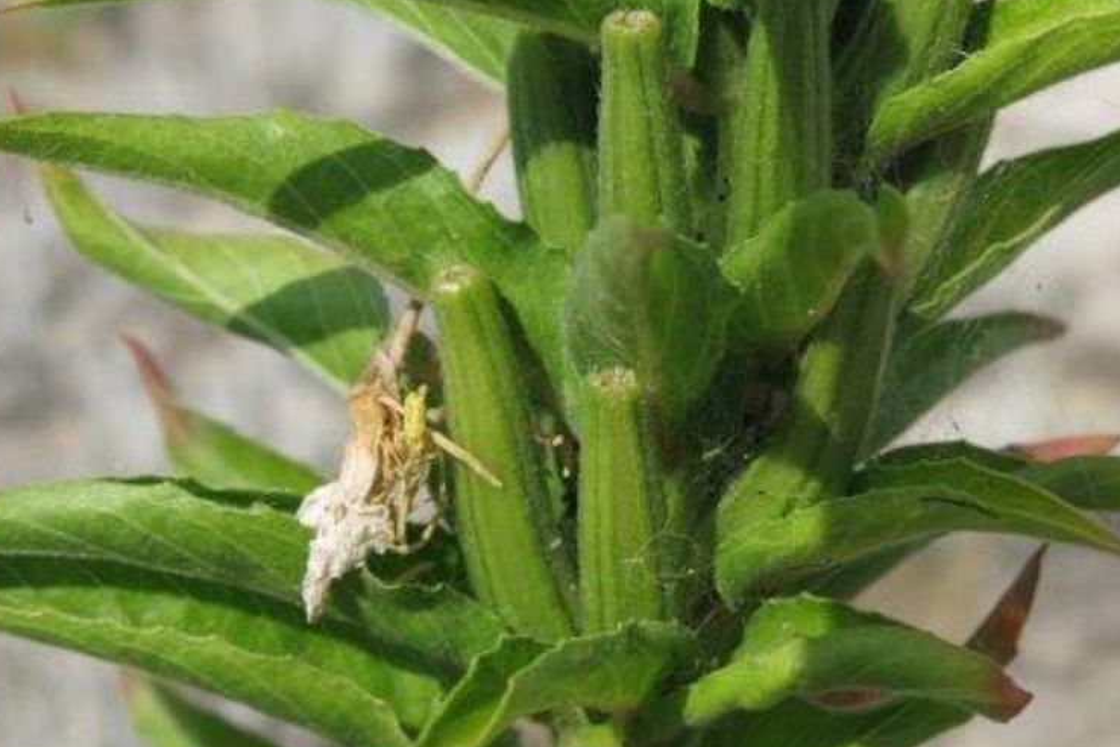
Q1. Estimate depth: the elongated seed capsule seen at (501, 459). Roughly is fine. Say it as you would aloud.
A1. Twenty-seven centimetres.

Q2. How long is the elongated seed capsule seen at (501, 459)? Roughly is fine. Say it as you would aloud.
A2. Three centimetres.

